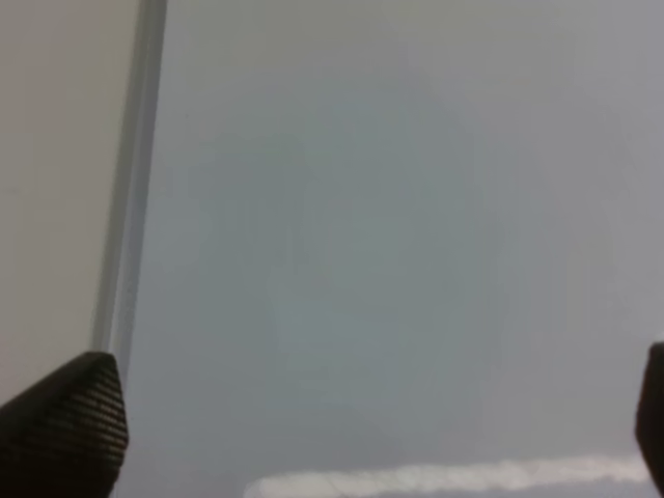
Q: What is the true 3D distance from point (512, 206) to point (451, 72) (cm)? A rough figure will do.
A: 12
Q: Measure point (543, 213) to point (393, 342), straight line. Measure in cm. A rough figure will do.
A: 15
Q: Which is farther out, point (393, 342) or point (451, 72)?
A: point (451, 72)
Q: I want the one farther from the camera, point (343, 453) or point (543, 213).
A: point (543, 213)
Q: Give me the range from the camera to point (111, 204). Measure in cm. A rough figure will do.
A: 43
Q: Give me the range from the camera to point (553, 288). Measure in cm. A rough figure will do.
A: 42
